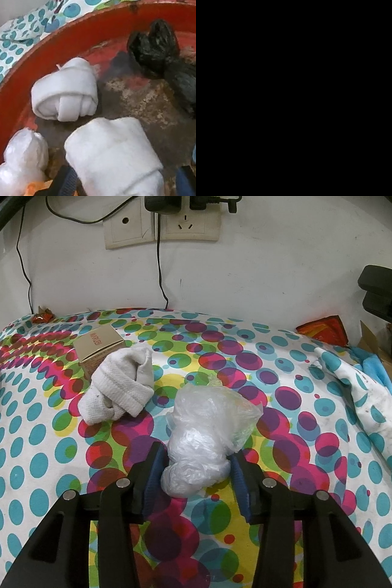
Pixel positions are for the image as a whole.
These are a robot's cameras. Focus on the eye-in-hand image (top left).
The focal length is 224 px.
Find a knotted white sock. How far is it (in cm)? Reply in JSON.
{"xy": [65, 95], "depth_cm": 17.1}
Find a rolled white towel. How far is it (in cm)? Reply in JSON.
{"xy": [120, 171], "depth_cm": 12.5}
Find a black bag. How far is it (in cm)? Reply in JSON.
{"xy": [180, 69], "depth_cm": 18.3}
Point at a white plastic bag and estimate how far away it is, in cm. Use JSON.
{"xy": [16, 175], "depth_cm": 14.4}
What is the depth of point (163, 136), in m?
0.185
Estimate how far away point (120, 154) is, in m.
0.131
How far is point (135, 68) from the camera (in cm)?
22.7
